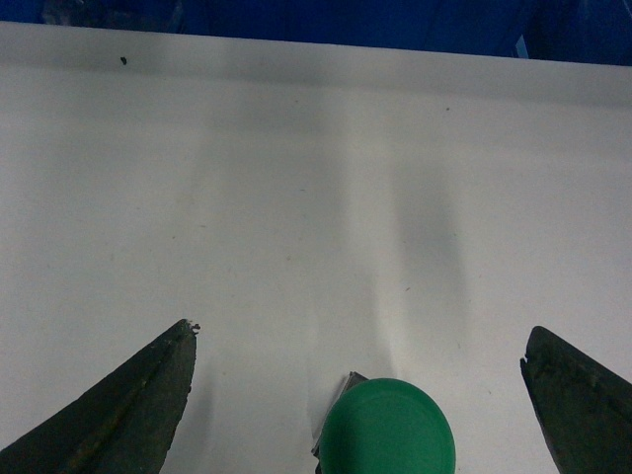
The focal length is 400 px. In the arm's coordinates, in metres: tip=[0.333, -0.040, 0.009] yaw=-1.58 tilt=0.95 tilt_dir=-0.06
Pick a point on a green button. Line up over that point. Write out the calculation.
Green button: pixel (388, 431)
Spot straight below the gripper: (329, 375)
Error right in the picture ≈ 0.009 m
Error up in the picture ≈ -0.023 m
Picture right, in the arm's axes = (cos(yaw), sin(yaw)) = (cos(-1.58), sin(-1.58)) = (-0.009, -1.000)
Picture up, in the arm's axes = (-sin(yaw), cos(yaw)) = (1.000, -0.009)
Move = error right · picture right + error up · picture up = 0.009 · (-0.009, -1.000) + (-0.023) · (1.000, -0.009) = (-0.023, -0.009) m
Target = tip + move = (0.333, -0.040) + (-0.023, -0.009) = (0.310, -0.049) m
Distance to move = √((-0.023)² + (-0.009)²) = 0.025 m
Lined up before the move (within 0.02 m)? 0.025 ≥ 0.02, so no
